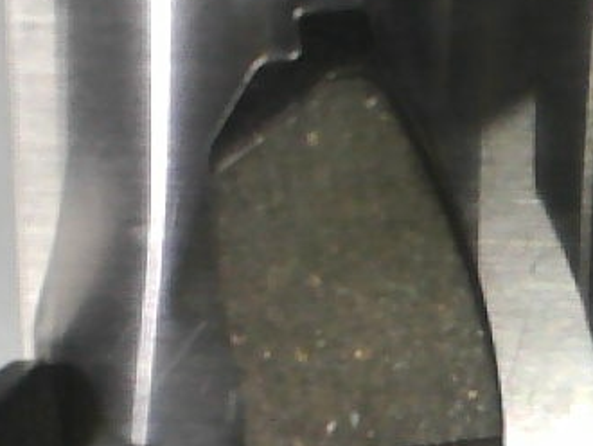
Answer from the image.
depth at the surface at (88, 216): 0.121 meters.
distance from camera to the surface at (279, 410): 0.119 meters.
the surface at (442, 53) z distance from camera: 0.112 meters.
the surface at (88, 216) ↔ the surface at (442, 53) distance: 0.052 meters.
